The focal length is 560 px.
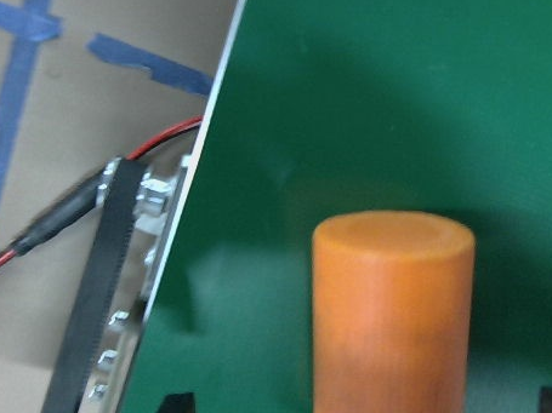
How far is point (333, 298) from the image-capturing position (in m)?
0.16

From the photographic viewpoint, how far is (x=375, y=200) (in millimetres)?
174

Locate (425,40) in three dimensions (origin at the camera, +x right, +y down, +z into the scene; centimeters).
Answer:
(4.4, -4.9, 16.1)

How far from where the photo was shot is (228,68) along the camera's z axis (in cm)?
16.0

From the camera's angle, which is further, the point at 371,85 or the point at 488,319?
the point at 488,319

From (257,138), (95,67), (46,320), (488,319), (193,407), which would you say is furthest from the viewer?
(46,320)

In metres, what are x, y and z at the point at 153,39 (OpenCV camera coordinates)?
(-0.048, -0.066, 0.226)

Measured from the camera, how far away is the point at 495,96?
0.17 meters

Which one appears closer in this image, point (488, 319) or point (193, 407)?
point (193, 407)

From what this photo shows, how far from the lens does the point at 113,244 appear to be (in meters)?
0.20

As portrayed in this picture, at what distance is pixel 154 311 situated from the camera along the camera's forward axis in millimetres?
180

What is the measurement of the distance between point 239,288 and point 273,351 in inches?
0.99

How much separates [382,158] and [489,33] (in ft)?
0.16

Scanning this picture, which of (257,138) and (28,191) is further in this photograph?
(28,191)

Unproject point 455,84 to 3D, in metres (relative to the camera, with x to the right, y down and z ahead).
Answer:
(0.054, -0.037, 0.165)

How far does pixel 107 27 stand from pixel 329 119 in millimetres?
109

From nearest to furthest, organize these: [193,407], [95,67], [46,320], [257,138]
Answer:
[193,407], [257,138], [95,67], [46,320]

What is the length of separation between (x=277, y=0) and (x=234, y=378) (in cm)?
11.9

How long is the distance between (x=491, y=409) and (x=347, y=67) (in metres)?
0.13

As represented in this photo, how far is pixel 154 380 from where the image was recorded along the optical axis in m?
0.19

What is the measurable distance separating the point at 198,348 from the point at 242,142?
0.225ft

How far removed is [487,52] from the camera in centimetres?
16.3

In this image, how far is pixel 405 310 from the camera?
0.15 m
